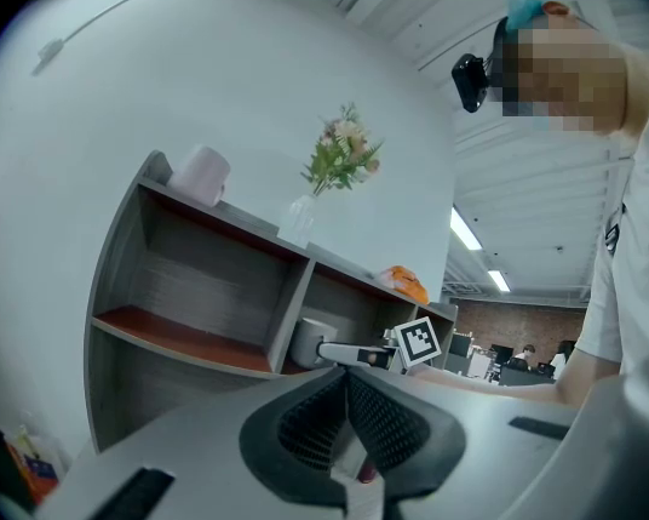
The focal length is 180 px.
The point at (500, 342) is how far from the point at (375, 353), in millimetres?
5018 millimeters

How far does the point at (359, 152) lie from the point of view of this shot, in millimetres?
344 millimeters

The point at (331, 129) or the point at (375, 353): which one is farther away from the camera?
the point at (331, 129)

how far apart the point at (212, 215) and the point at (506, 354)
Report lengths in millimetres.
4878 millimeters

